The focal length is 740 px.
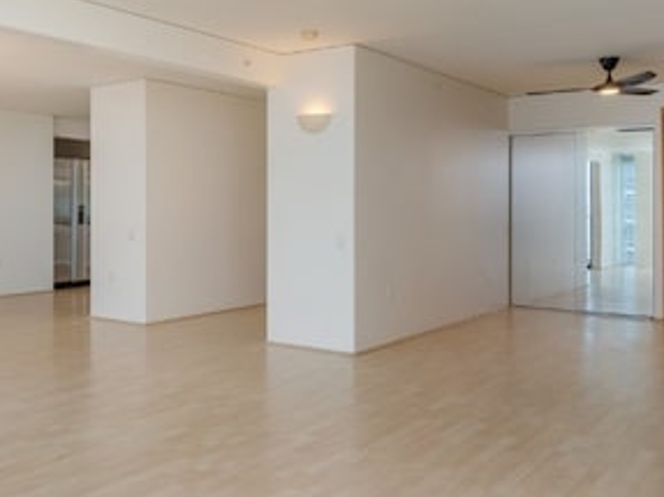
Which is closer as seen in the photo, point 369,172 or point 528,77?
point 369,172

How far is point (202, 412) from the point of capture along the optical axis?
4.65 m

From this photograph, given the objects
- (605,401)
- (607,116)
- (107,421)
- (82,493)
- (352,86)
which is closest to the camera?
(82,493)

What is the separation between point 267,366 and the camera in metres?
6.02

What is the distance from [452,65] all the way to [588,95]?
8.77ft

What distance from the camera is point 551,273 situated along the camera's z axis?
32.8 ft

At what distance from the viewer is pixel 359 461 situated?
3.91 m

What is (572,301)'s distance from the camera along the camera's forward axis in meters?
10.0

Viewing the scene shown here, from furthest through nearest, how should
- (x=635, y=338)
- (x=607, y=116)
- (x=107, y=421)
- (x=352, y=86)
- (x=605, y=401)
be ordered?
(x=607, y=116) > (x=635, y=338) > (x=352, y=86) > (x=605, y=401) > (x=107, y=421)

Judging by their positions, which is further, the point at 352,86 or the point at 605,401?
the point at 352,86

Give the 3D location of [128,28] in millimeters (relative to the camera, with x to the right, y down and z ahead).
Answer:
(-1484, -1600, 5133)

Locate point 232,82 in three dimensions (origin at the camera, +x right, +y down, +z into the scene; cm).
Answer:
(-90, -148, 642)

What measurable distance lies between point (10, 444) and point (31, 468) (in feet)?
1.32

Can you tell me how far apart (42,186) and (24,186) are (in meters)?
0.31

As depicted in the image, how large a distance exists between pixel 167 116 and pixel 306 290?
107 inches

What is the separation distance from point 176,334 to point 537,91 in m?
5.32

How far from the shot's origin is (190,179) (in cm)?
835

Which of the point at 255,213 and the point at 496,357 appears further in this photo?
the point at 255,213

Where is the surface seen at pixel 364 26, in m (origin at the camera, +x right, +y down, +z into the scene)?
(0.23, -1.72, 5.72)

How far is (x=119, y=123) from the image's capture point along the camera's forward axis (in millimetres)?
7929

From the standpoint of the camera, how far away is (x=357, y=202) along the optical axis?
649 centimetres

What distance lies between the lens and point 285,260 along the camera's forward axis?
6.89 metres

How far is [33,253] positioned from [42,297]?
780mm
